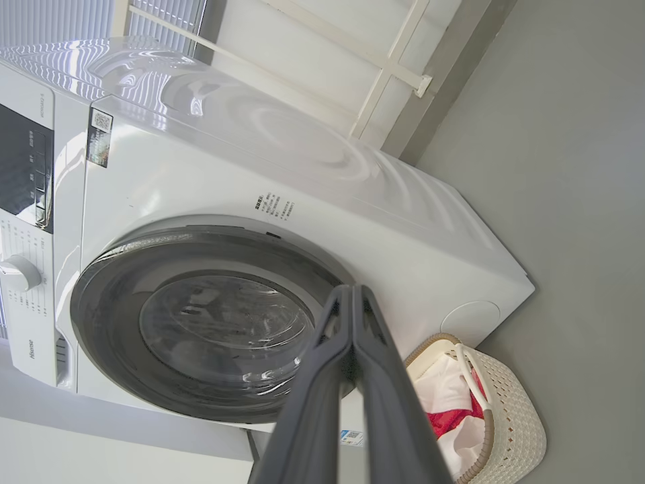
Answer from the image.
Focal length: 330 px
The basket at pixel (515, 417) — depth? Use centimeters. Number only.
43.0
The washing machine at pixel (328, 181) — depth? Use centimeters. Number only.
51.7
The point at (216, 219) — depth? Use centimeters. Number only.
45.3
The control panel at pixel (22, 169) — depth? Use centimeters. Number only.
43.2
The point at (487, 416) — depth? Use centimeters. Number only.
40.7
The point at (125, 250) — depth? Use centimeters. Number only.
43.6
